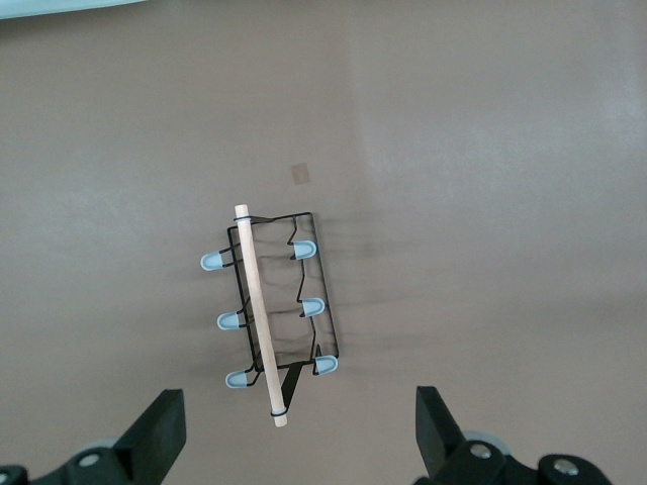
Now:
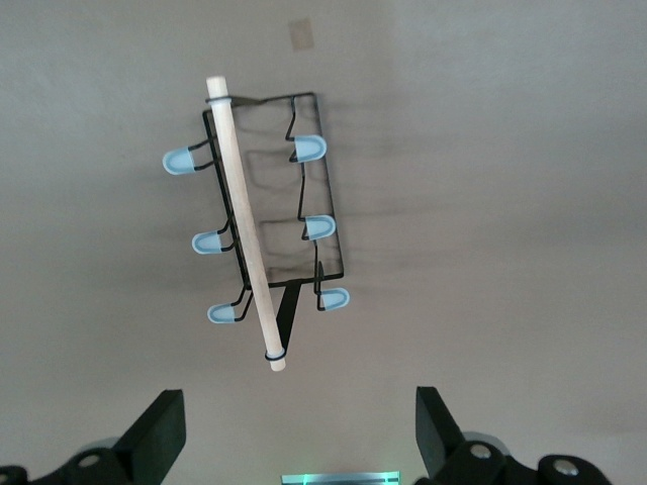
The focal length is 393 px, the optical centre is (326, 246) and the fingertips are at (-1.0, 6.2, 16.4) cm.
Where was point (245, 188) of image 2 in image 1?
[258, 278]
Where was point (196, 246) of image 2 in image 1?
[220, 323]
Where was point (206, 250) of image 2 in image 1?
[227, 326]
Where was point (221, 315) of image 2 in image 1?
[236, 381]
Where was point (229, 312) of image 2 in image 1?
[243, 378]
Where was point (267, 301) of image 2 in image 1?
[273, 365]
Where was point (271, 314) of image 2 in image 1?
[276, 378]
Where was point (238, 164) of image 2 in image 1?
[253, 260]
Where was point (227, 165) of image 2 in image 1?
[246, 261]
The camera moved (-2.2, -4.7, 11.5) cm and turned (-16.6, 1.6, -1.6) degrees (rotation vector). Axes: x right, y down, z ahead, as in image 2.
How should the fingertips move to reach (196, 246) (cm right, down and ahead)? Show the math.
In image 1: (220, 323)
Lens distortion: small
With the camera's turn undone = (220, 323) rotated by (16.6, -1.6, 1.6) degrees = (209, 205)
Disparity in y = 205 - 246 = -41 px
Pixels from centre = 205 - 246 = -41 px
Depth = (focal length · move down - pixels from centre · move ahead) / disparity = (393 · (-4.7) - (-41) · 11.5) / (-41) = (-1847.1 - (-471.5)) / (-41) = -1375.6 / (-41) = 33.6 cm
Right of the camera = (x - centre x) · depth / focal length = (196 - 326) · 33.6 / 393 = -11.1 cm
Down from the camera = (y - centre y) · depth / focal length = (246 - 246) · 33.6 / 393 = 0.0 cm
Offset = (right, down, depth) - fingertips = (-11.1, 0.0, 33.6) - (-1.0, 6.2, 16.4) = (-10.1, -6.2, 17.2) cm
Would the fingertips close on that exact spot? no
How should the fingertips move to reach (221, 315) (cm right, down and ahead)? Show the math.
In image 1: (236, 381)
Lens distortion: small
With the camera's turn undone = (236, 381) rotated by (16.6, -1.6, 1.6) degrees = (227, 260)
Disparity in y = 260 - 315 = -55 px
Pixels from centre = 260 - 246 = 14 px
Depth = (focal length · move down - pixels from centre · move ahead) / disparity = (393 · (-4.7) - 14 · 11.5) / (-55) = (-1847.1 - 161) / (-55) = -2008.1 / (-55) = 36.5 cm
Right of the camera = (x - centre x) · depth / focal length = (221 - 326) · 36.5 / 393 = -9.8 cm
Down from the camera = (y - centre y) · depth / focal length = (315 - 246) · 36.5 / 393 = 6.4 cm
Offset = (right, down, depth) - fingertips = (-9.8, 6.4, 36.5) - (-1.0, 6.2, 16.4) = (-8.8, 0.2, 20.1) cm
Would the fingertips close on that exact spot? no
